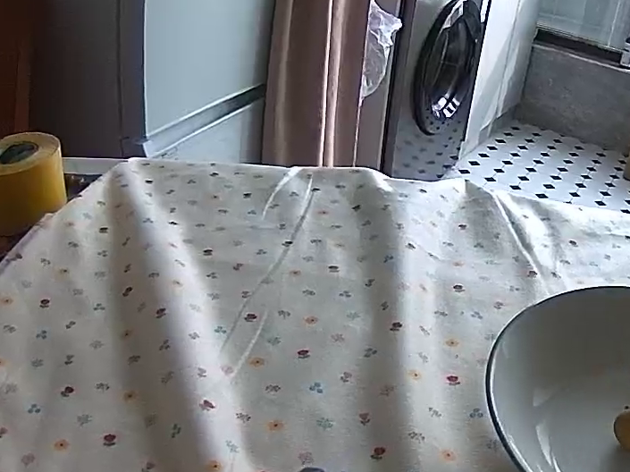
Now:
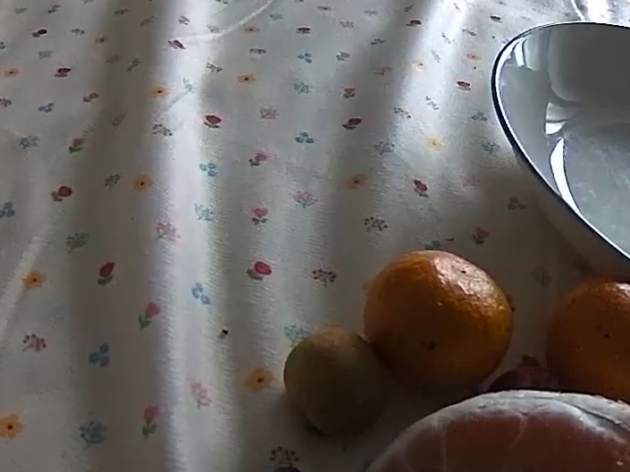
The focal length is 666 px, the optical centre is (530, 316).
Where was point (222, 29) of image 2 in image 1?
[233, 367]
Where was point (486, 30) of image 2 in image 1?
[454, 306]
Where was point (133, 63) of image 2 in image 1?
[174, 429]
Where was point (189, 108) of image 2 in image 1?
out of view
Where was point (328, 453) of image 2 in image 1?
out of view
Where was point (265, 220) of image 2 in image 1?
out of view
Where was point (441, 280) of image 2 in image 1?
out of view
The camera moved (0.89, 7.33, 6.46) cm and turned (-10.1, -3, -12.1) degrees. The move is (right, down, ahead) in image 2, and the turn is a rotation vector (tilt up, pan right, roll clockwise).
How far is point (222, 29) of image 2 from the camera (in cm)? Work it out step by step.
Same point in image 1: (233, 367)
Lens distortion: too large to triangulate
Depth by eye ≈ 26.9 cm
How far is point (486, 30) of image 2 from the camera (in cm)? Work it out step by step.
Same point in image 1: (454, 306)
Lens distortion: too large to triangulate
Depth by eye ≈ 34.8 cm
